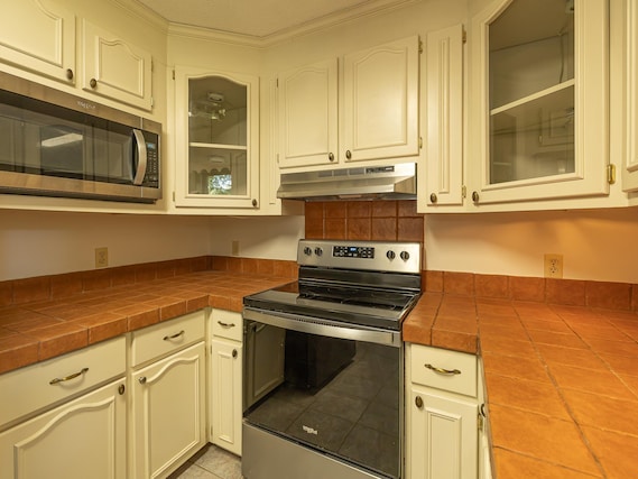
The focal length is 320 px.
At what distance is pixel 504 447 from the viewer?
530 millimetres

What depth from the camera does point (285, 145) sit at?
1754mm

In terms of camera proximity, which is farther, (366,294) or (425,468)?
(366,294)

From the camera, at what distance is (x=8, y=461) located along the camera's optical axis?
0.91 m

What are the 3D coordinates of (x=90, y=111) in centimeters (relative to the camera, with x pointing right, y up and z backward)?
(-94, 52, -126)

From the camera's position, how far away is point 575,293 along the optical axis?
1.44 m

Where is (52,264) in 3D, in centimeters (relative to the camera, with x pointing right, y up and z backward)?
(-130, -12, -149)

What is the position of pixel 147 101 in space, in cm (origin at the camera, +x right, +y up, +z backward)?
(-85, 68, -152)

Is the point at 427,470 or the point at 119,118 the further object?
the point at 119,118

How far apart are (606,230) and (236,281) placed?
184 centimetres

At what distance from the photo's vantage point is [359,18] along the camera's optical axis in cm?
157

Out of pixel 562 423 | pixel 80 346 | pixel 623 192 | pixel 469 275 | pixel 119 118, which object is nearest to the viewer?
pixel 562 423

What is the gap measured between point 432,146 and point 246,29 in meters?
1.19

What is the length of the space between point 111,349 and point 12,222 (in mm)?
761

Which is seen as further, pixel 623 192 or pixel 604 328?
pixel 604 328

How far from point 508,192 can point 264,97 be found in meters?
1.35

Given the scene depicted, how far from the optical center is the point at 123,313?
1270mm

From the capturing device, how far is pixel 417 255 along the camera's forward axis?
5.27ft

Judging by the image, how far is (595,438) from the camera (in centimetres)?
55

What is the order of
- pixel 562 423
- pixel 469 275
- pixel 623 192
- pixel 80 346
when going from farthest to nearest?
pixel 469 275, pixel 80 346, pixel 623 192, pixel 562 423

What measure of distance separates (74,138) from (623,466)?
1.75 m

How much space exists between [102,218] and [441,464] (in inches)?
76.9

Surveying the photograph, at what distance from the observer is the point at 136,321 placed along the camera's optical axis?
4.16ft
